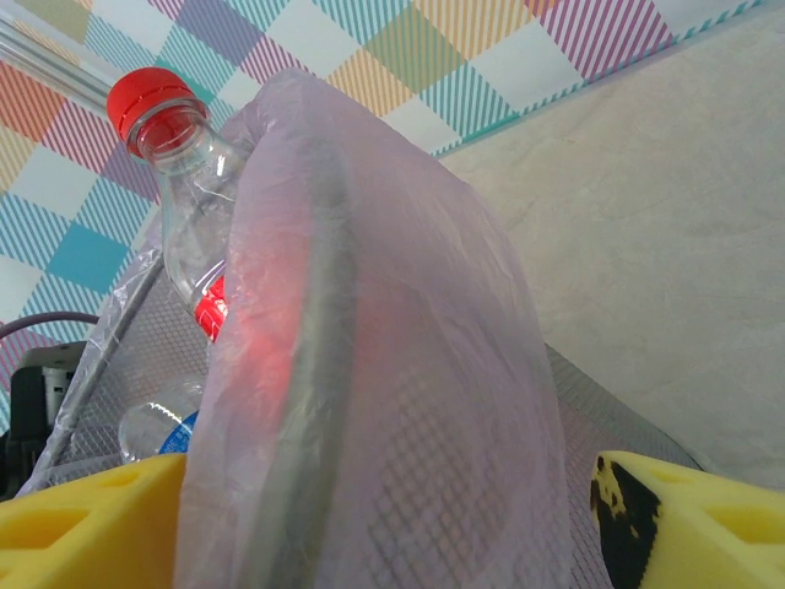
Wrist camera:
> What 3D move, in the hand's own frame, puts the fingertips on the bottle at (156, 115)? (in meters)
0.073 to the left, 0.057 up, 0.088 forward
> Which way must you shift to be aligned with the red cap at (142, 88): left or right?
left
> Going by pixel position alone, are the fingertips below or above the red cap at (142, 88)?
Below
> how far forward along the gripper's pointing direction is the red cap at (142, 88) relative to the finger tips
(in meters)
0.089
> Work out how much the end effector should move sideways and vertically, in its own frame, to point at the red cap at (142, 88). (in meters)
0.076 to the left, 0.065 up
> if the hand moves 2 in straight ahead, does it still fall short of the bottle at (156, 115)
Yes
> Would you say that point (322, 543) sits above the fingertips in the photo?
No
